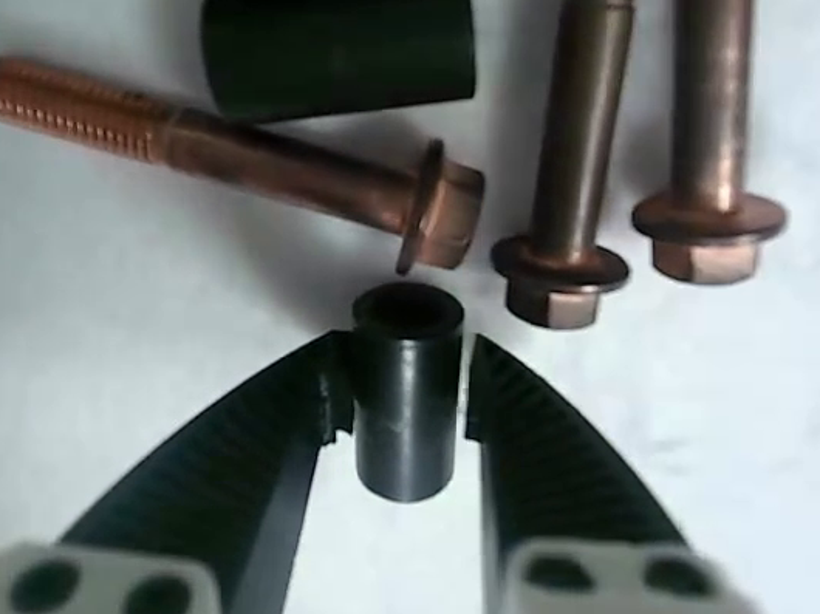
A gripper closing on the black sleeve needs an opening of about 1.7 cm.
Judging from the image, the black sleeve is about 3.7 cm long.
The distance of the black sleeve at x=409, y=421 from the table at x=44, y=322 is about 6.8 cm.
